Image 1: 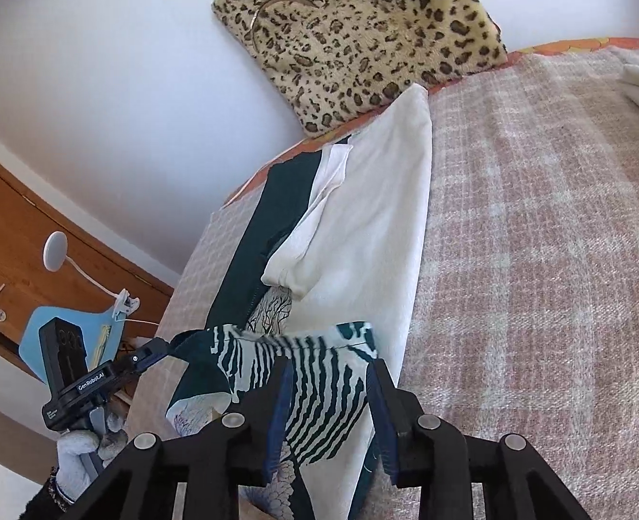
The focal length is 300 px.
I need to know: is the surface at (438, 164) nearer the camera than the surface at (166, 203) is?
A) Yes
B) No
A
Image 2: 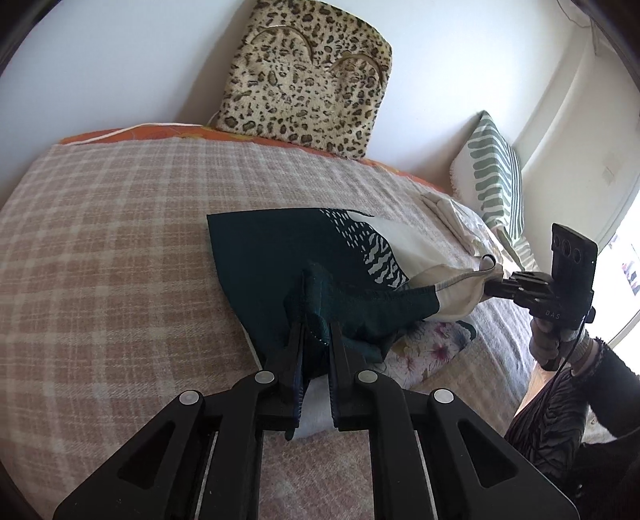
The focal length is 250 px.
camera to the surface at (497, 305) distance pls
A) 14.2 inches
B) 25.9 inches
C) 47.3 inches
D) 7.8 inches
A
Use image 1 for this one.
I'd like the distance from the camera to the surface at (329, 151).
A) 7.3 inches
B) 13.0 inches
B
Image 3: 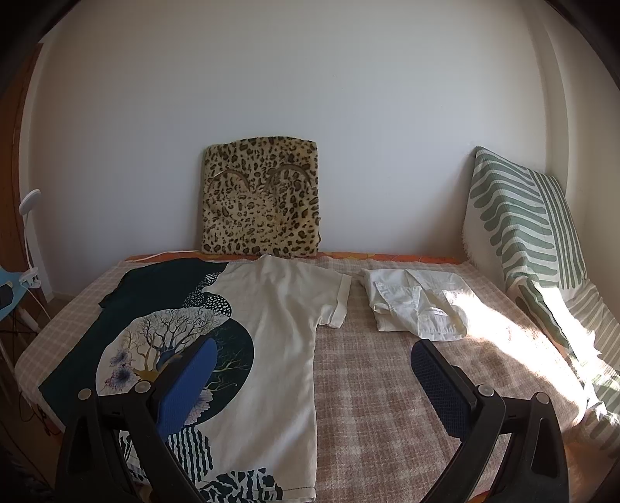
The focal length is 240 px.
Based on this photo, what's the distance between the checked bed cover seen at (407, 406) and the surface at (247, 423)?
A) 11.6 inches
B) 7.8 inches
B
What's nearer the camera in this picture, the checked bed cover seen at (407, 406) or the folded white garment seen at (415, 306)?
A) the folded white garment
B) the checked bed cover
B
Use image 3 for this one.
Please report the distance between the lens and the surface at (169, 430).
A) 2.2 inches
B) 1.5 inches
A
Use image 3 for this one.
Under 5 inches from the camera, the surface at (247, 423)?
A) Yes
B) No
B
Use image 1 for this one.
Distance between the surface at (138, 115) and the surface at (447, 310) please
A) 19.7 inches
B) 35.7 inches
B
